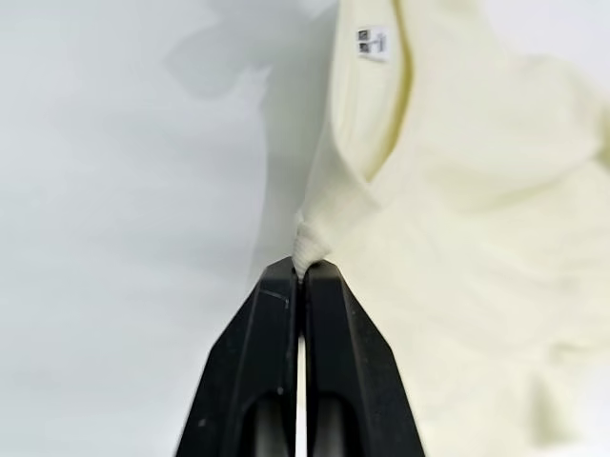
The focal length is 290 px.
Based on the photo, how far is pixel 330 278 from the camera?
0.246 ft

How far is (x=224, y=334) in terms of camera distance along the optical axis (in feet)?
0.207

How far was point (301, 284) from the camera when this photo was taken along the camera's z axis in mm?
79

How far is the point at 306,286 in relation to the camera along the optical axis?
0.245 ft

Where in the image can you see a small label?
(372,43)

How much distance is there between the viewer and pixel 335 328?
63 millimetres

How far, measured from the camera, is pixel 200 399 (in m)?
0.056
